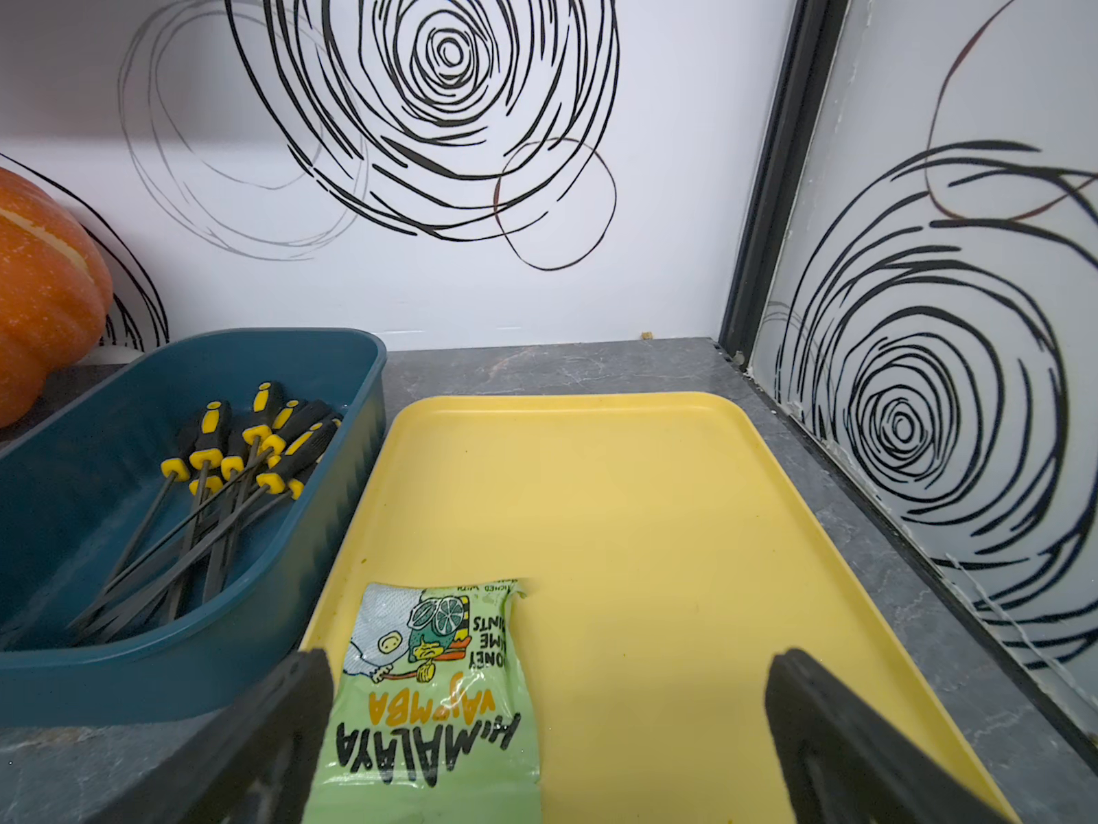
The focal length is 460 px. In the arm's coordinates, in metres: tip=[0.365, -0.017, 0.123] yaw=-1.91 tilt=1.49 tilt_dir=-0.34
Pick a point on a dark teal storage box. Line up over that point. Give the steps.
Dark teal storage box: at (10, 551)
Going straight down, the gripper lands: below the image
Offset right in the image ≈ -0.274 m
Offset up in the image ≈ 0.107 m
Image right, in the arm's axes = (cos(yaw), sin(yaw)) = (cos(-1.91), sin(-1.91)) = (-0.333, -0.943)
Image up, in the arm's axes = (-sin(yaw), cos(yaw)) = (0.943, -0.333)
Move = offset right × image right + offset up × image up = -0.274 × (-0.333, -0.943) + 0.107 × (0.943, -0.333) = (0.192, 0.223) m
New position = tip + move = (0.365, -0.017) + (0.192, 0.223) = (0.557, 0.206) m
Distance to move = √(0.192² + 0.223²) = 0.294 m
Lined up to begin with (within 0.02 m)? 0.294 ≥ 0.02, so no
